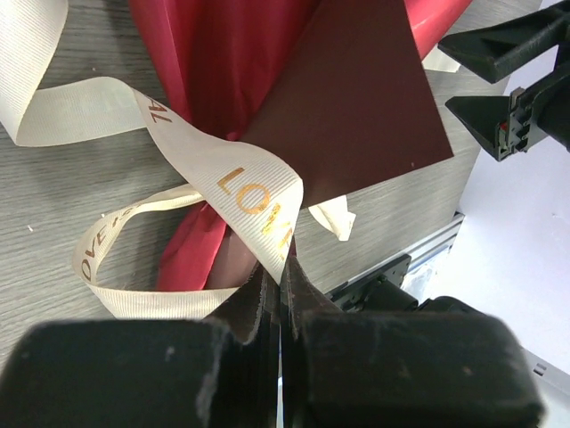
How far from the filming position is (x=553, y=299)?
1.978 ft

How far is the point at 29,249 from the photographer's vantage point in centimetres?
17.9

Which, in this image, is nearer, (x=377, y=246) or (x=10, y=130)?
(x=10, y=130)

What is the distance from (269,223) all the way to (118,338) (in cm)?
8.0

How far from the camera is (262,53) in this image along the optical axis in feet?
0.511

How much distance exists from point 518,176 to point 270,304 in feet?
2.121

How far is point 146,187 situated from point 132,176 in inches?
0.46

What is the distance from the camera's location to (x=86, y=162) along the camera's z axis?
0.180 m

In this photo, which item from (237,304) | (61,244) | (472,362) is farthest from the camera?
(61,244)

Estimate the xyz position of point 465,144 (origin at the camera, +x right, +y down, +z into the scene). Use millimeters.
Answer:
(274, -108, 530)

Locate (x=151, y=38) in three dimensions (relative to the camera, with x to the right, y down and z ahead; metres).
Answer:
(-0.053, -0.070, 0.137)

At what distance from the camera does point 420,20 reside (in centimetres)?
14.3

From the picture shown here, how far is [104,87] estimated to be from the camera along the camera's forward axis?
16.9cm

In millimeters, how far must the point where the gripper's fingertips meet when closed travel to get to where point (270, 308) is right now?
63

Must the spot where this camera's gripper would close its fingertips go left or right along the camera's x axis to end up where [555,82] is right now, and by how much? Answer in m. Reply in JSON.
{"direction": "right", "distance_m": 0.206}

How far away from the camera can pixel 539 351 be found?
2.109 ft

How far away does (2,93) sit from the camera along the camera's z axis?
13.7 cm

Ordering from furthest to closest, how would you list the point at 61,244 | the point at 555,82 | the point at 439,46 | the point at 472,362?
the point at 439,46
the point at 555,82
the point at 61,244
the point at 472,362

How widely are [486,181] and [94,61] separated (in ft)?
2.137

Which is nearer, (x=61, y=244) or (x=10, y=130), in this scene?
(x=10, y=130)

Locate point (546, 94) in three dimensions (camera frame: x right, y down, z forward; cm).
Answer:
(20.1, -9.4, 26.7)

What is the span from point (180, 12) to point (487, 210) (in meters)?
0.663

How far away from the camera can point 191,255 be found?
200mm

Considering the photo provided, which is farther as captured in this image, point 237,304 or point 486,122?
point 486,122

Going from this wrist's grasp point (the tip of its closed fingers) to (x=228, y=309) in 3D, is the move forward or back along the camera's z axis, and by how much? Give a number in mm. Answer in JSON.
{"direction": "back", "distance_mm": 66}

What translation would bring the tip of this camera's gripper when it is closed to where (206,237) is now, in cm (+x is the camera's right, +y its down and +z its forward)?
(-4.2, -0.6, 4.9)

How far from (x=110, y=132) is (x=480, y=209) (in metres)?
0.659
